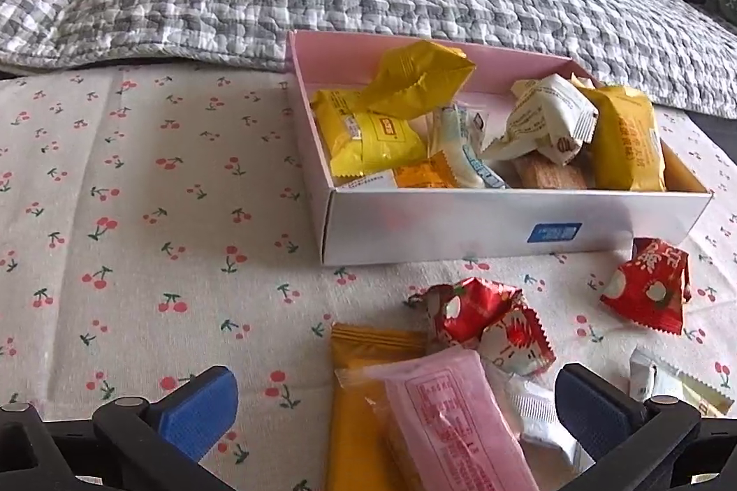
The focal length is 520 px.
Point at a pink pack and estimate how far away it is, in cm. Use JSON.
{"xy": [453, 441], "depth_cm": 16.2}
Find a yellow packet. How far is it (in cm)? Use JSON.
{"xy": [422, 76], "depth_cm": 29.4}
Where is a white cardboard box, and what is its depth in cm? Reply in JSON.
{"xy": [363, 224], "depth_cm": 23.7}
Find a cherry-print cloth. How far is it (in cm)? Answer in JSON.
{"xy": [65, 243], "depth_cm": 23.3}
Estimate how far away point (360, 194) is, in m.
0.22
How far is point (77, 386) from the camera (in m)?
0.18
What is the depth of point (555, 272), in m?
0.28
